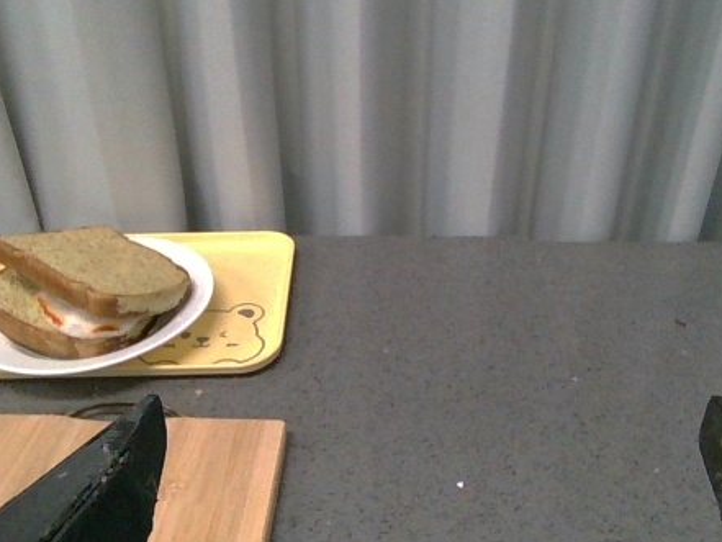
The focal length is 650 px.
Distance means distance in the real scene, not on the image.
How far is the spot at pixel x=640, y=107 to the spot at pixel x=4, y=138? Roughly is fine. 668 mm
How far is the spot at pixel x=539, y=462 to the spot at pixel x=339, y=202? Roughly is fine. 395 mm
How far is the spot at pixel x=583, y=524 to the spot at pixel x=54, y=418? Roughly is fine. 367 mm
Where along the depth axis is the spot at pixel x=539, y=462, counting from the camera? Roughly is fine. Close to 442 mm.
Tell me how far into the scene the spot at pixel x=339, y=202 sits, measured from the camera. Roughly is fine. The depth is 744 mm.
